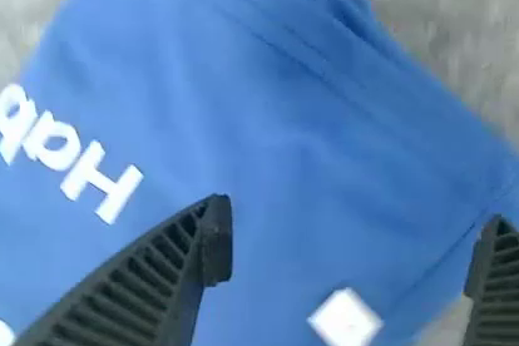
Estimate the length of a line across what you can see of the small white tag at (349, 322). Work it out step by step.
Physical size ≈ 1.9 cm
Opposite edges: (328, 344), (367, 305)
Size in pixels = sqrt((367 - 328)^2 + (344 - 305)^2) = 55 px
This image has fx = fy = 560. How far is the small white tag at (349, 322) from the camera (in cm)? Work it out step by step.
Distance = focal length * physical size / size in pixels = 560 * 1.9 / 55 = 19.3 cm
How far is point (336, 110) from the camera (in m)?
0.183
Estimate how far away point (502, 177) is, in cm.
18.4
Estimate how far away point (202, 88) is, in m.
0.181
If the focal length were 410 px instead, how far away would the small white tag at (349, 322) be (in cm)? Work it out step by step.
Distance = focal length * physical size / size in pixels = 410 * 1.9 / 55 = 14.2 cm
